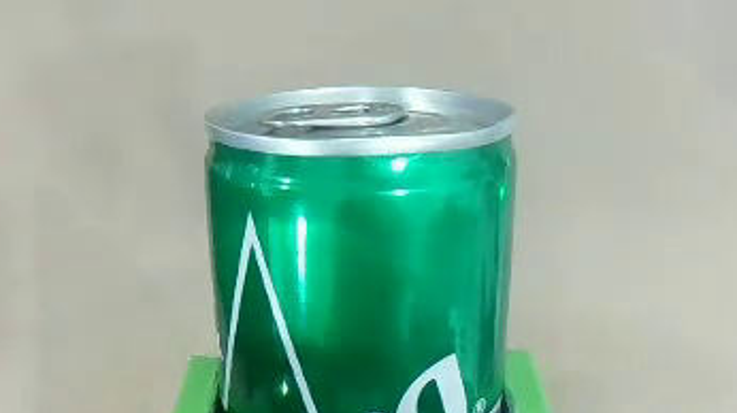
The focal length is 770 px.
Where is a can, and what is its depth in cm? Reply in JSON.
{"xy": [361, 203], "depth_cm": 10.6}
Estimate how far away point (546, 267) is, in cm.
41.6
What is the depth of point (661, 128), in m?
0.389
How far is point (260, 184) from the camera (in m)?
0.110
